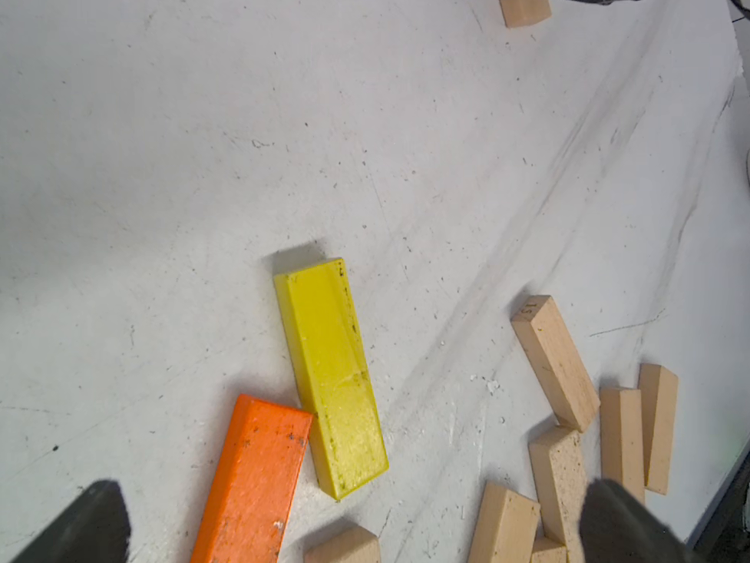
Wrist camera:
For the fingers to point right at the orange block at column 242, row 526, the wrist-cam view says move down.
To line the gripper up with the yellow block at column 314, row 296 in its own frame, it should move 1.1 centimeters left and 3.9 centimeters down.
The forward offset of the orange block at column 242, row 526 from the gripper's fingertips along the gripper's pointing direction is 5.7 centimeters.
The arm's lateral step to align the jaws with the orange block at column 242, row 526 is 3.6 centimeters left.
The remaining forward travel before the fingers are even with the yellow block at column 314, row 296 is 11.4 centimeters.
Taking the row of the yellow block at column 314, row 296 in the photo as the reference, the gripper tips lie below it.
